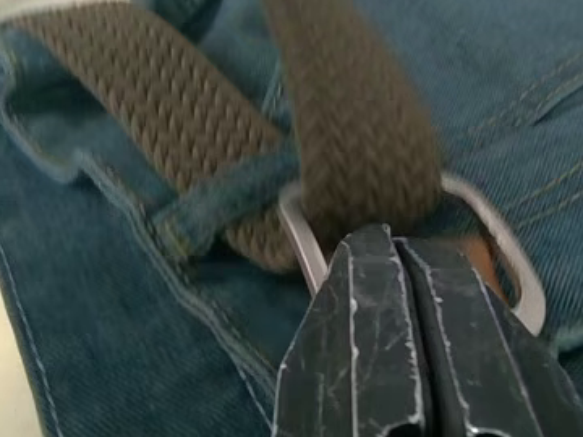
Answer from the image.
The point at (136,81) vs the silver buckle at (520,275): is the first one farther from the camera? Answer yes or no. Yes
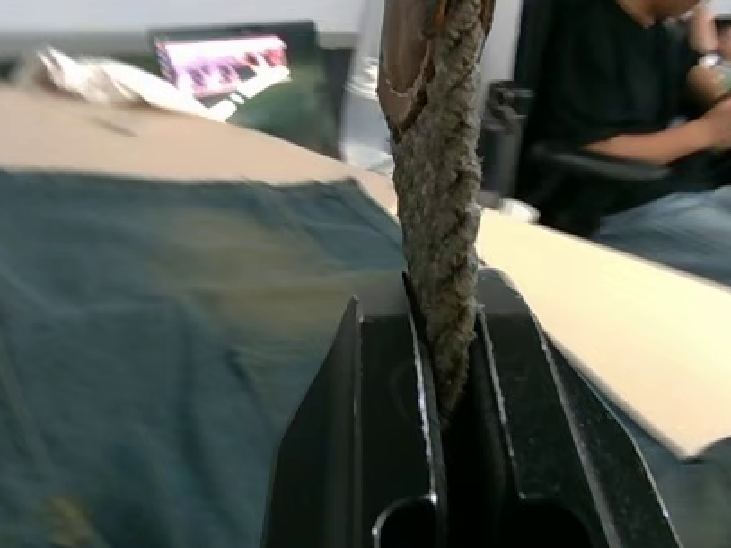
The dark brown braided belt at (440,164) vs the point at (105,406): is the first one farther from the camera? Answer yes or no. No
